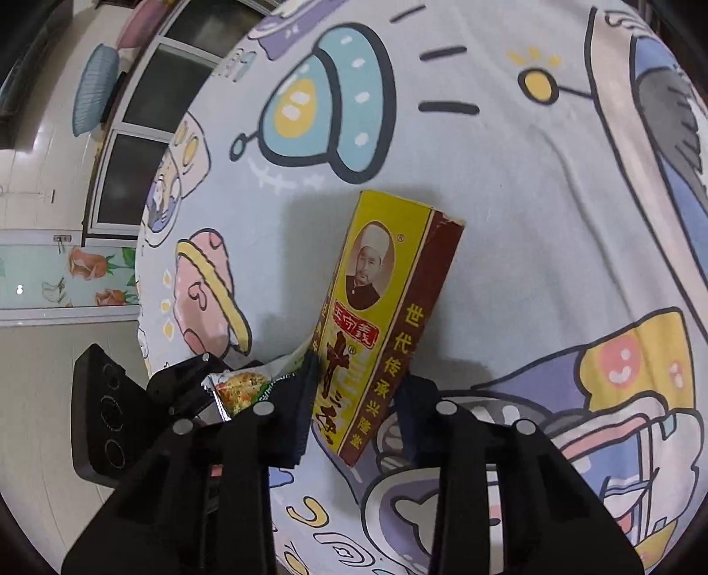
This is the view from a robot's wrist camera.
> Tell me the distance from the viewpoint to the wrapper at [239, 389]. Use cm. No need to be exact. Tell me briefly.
From the viewpoint of this photo, the wrapper at [239, 389] is 15 centimetres away.
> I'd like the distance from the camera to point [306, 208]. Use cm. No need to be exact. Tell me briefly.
Point [306, 208] lies at roughly 17 centimetres from the camera.
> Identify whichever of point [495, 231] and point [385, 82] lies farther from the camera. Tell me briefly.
Given point [495, 231] and point [385, 82], the farther one from the lens is point [385, 82].
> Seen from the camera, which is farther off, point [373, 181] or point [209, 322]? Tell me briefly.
Out of point [373, 181] and point [209, 322], the one further from the camera is point [209, 322].
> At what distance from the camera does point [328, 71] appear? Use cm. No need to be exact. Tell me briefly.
The camera is separated from point [328, 71] by 16 centimetres.
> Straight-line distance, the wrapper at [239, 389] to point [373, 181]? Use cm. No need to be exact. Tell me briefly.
The distance separating the wrapper at [239, 389] and point [373, 181] is roughly 15 centimetres.
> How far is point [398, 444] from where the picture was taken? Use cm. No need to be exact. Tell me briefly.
The camera is separated from point [398, 444] by 14 centimetres.
